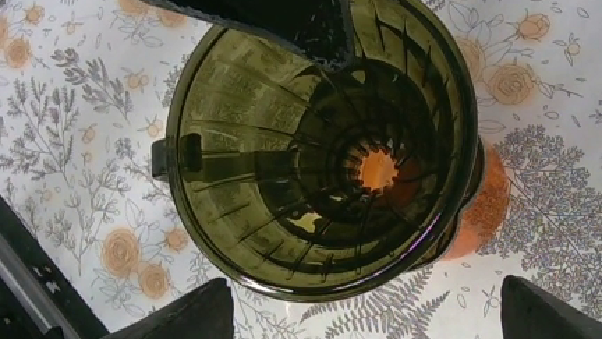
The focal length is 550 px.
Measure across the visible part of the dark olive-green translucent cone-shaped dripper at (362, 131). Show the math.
True size ~ 10.4 cm
Endpoints: (176, 200), (473, 91)
Size in pixels = sqrt((473 - 176)**2 + (200 - 91)**2) = 316 px
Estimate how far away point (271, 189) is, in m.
0.216
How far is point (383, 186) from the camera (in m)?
0.234
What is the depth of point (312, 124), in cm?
22.7
